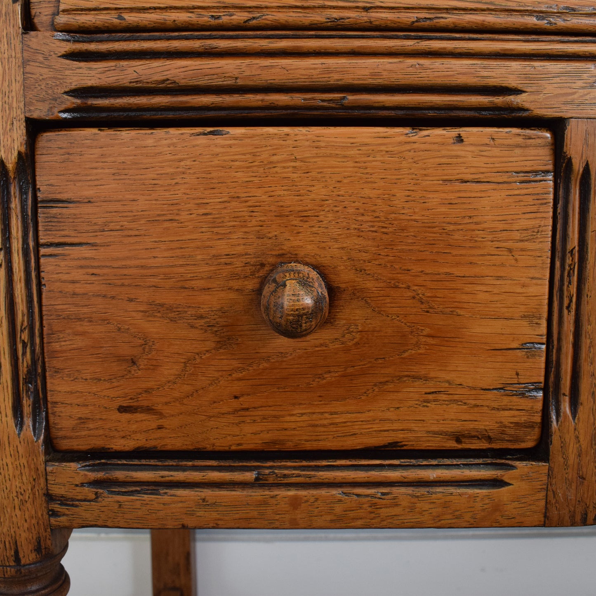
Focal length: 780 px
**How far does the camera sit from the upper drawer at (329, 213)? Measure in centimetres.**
~42.1 centimetres.

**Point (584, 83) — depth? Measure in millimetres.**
~421 millimetres.

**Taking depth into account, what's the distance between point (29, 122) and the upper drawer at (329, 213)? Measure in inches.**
~6.7 inches.

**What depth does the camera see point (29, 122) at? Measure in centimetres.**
~42.3 centimetres.

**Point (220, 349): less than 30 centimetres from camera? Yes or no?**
No.

